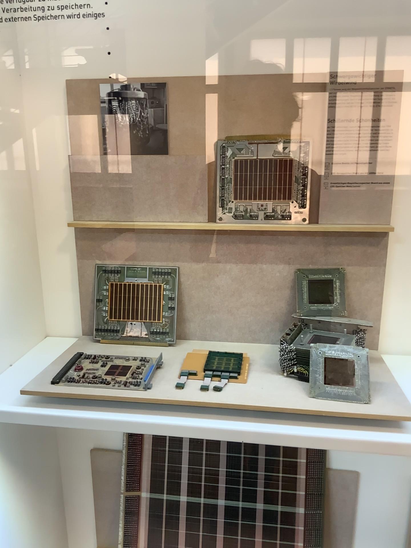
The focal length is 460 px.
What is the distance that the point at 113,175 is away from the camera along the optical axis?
1022 millimetres

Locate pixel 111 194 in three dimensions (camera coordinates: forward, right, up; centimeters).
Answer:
(106, -22, 17)

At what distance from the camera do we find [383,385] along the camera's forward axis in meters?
0.86

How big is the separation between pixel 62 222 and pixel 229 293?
1.48ft

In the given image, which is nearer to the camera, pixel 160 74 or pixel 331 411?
pixel 331 411

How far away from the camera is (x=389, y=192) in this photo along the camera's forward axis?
0.92 meters

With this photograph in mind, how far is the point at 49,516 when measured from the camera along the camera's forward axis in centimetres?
126

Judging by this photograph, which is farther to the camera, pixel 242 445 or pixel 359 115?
pixel 242 445

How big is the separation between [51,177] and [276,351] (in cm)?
68

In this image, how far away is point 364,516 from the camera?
47.3 inches

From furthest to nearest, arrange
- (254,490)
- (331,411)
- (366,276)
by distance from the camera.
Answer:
(254,490) > (366,276) > (331,411)

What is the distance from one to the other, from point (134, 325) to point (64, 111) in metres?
0.54

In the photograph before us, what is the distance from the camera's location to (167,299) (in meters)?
1.02

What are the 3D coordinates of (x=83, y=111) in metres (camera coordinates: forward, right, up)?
(1.04, -0.28, 0.36)

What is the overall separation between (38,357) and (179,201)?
49cm

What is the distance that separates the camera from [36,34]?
40.7 inches

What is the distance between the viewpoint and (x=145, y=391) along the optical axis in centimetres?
85

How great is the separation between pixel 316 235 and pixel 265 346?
0.28 m

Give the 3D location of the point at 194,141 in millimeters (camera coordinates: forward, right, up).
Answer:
(1024, -22, 284)

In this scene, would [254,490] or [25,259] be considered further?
[254,490]

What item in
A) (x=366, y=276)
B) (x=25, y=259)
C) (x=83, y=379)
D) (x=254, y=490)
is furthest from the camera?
(x=254, y=490)

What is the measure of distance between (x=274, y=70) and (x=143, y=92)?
29 cm

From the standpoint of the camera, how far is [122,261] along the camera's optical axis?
96 centimetres
